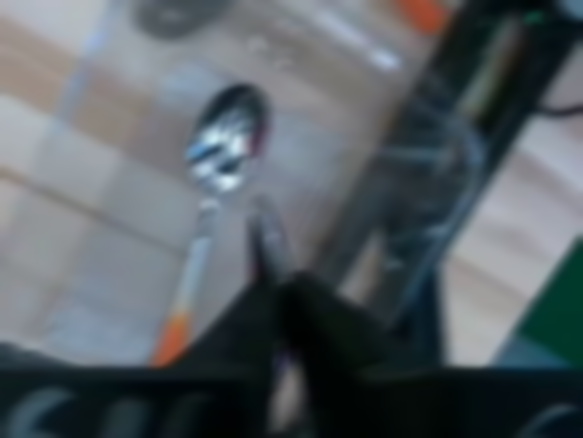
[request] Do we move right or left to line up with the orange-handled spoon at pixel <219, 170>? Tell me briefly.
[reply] From what I can see, left.
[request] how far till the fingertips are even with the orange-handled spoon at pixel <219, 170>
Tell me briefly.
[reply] Roughly 13.2 centimetres.
